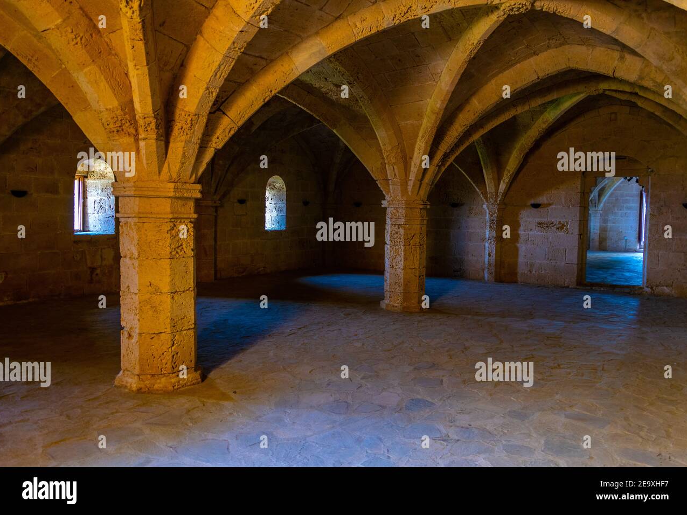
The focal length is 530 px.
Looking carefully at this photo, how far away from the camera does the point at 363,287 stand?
997 cm

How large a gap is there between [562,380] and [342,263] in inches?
368

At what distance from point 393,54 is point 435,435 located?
435 centimetres

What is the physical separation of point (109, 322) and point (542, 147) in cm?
830

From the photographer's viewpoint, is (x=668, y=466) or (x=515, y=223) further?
(x=515, y=223)

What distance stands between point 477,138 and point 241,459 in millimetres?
6237

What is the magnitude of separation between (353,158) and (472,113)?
19.7 feet

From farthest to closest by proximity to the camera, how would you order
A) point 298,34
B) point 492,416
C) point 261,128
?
point 261,128 → point 298,34 → point 492,416

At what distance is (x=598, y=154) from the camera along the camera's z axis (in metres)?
9.89

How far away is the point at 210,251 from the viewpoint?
410 inches

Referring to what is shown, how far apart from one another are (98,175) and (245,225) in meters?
3.22

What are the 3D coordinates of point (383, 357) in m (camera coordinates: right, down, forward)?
(0.39, 0.98, 5.19)

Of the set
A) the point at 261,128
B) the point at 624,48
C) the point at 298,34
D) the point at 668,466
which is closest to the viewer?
the point at 668,466

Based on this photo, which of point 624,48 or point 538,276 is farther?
point 538,276

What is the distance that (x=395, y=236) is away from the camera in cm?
761

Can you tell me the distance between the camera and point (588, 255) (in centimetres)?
1653

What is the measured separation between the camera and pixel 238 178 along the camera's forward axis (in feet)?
35.9

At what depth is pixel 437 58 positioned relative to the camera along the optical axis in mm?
6000

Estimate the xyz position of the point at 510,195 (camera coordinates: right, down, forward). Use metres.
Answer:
(3.43, -1.28, 10.88)

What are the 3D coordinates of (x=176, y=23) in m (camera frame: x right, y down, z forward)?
(-1.19, -1.66, 3.79)

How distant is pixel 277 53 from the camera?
4635 millimetres

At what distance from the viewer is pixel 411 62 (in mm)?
6146

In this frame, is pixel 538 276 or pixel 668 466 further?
pixel 538 276
